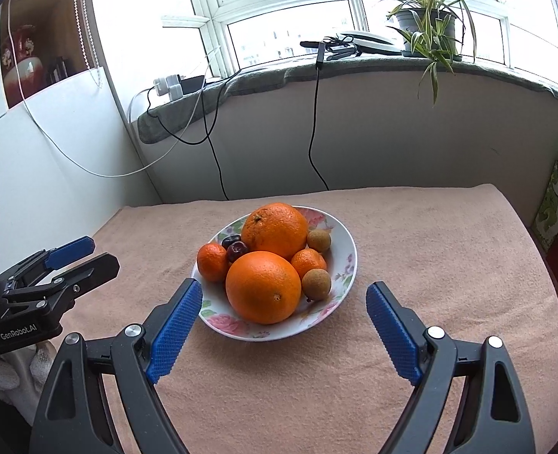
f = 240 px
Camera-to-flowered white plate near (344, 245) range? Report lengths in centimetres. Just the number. 23.7
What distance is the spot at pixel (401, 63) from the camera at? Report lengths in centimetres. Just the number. 30.7
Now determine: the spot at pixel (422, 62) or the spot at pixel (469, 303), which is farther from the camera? spot at pixel (422, 62)
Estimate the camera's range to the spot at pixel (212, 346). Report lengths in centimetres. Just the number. 20.8
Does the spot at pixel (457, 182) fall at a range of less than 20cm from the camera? No.
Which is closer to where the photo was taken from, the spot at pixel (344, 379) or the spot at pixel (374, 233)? spot at pixel (344, 379)
